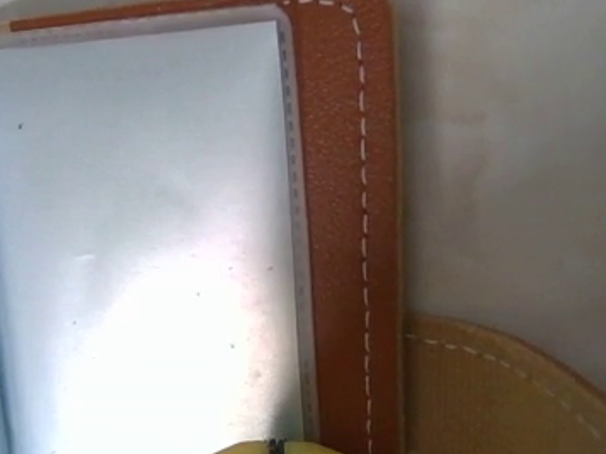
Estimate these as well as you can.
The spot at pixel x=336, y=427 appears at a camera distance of 9 centimetres.
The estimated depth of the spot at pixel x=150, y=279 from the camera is 10 centimetres.
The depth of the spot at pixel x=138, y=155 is 9 centimetres.
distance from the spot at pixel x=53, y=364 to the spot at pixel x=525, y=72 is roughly 8 centimetres
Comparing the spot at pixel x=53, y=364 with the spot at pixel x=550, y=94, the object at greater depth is the spot at pixel x=53, y=364.
